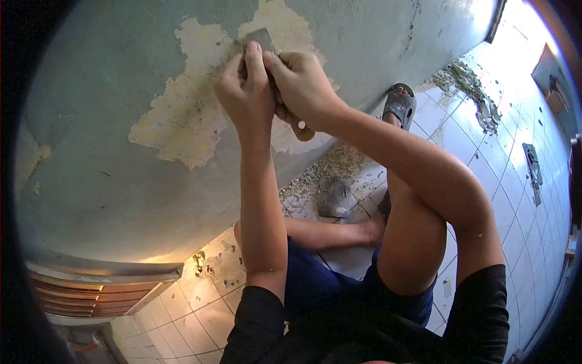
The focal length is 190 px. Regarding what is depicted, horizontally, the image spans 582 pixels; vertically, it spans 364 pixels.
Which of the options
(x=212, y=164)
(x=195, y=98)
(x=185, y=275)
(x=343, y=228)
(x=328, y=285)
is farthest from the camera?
(x=185, y=275)

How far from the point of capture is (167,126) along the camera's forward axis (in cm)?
22.3

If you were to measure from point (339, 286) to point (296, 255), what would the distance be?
6.30 inches

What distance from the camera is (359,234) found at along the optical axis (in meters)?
0.533

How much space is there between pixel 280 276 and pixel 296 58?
0.350 metres

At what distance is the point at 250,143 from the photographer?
0.227 m

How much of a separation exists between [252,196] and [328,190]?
1.332 feet

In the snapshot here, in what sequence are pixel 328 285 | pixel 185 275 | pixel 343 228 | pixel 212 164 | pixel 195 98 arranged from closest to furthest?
pixel 195 98, pixel 212 164, pixel 328 285, pixel 343 228, pixel 185 275

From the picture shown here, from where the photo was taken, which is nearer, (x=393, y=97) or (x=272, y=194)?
(x=272, y=194)

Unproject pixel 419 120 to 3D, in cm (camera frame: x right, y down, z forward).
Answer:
(52.9, -27.3, 66.1)

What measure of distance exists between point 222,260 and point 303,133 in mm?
619

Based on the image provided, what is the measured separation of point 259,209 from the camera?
270mm

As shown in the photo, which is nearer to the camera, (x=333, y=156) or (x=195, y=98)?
(x=195, y=98)

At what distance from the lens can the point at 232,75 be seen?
0.625ft

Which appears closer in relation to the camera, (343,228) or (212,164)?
(212,164)

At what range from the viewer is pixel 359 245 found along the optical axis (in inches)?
21.11

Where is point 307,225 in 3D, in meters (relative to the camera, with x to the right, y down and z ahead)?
(0.027, 0.126, 0.541)

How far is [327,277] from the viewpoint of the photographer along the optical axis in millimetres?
488

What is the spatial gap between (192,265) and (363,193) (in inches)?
29.57

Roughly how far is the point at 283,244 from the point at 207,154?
223 mm

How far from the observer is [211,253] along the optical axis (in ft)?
2.150

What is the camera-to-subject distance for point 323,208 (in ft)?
2.038

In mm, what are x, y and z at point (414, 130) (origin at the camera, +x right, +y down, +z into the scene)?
(491, -218, 655)
